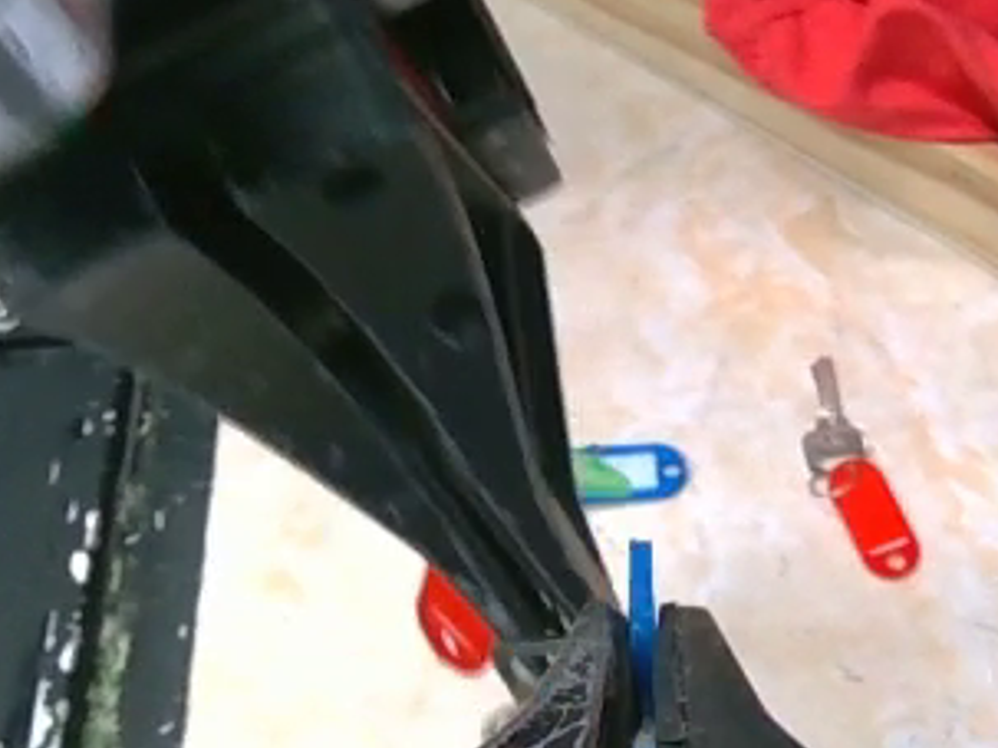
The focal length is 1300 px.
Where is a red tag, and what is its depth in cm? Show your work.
Location: (871, 512)
Opposite edges: (844, 461), (902, 576)
Apparent size = √((902 − 844)² + (576 − 461)²) = 129 px
True size ≈ 4.8 cm
Depth = focal length × true size ÷ apparent size = 1300 × 4.8 ÷ 129 = 48.4 cm
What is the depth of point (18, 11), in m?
0.092
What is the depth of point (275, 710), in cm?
44.4
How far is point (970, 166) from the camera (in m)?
0.491
